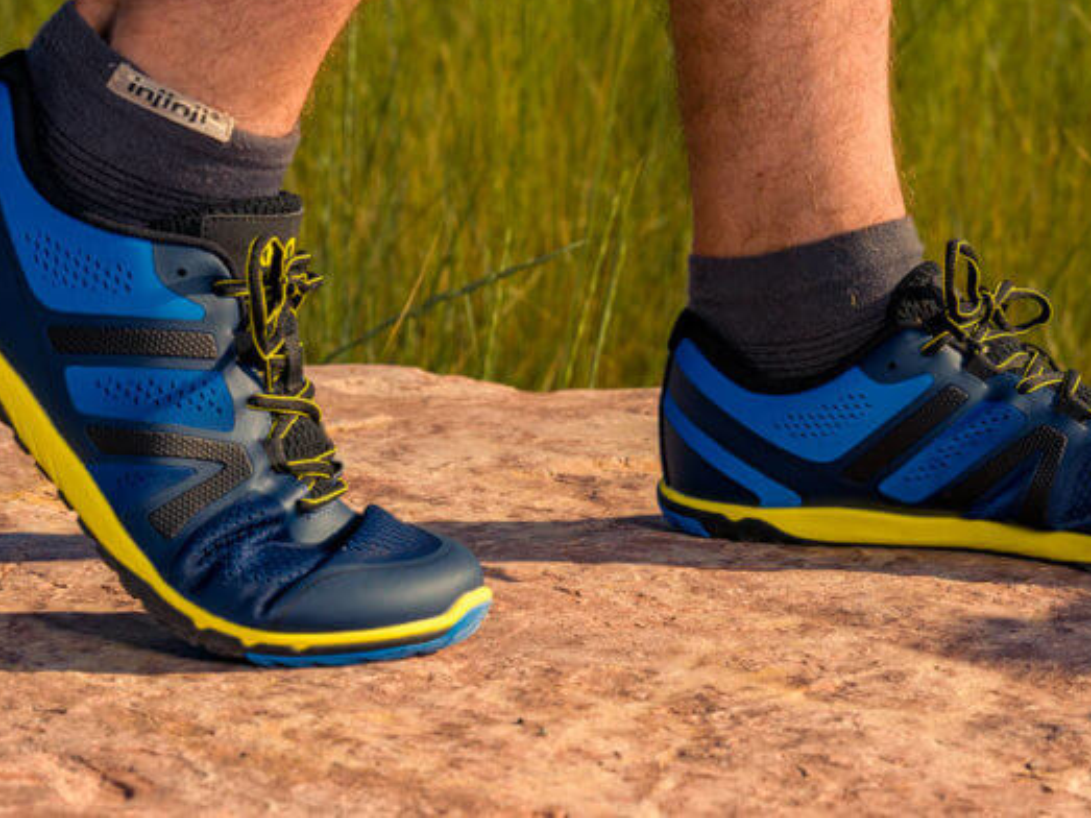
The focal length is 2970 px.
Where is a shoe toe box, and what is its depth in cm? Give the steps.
Position in the image: (380, 579)
Edges: (274, 608), (472, 554)
Size in the image = sqrt((472 - 274)^2 + (608 - 554)^2) = 205 px
Physical size: about 7.4 cm
Distance from the camera = focal length * physical size / size in the image = 2970 * 7.4 / 205 = 107.2 cm
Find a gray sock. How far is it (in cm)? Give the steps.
Position in the image: (138, 134)
Edges: (28, 69), (274, 195)
Size in the image = sqrt((274 - 28)^2 + (195 - 69)^2) = 276 px
Physical size: about 10.0 cm
Distance from the camera = focal length * physical size / size in the image = 2970 * 10.0 / 276 = 107.6 cm
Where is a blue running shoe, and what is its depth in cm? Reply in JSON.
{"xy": [979, 453], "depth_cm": 123.1}
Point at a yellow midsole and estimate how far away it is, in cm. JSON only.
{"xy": [989, 535], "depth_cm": 123.7}
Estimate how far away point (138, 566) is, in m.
1.074
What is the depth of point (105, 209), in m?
1.084
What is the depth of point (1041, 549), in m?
1.232
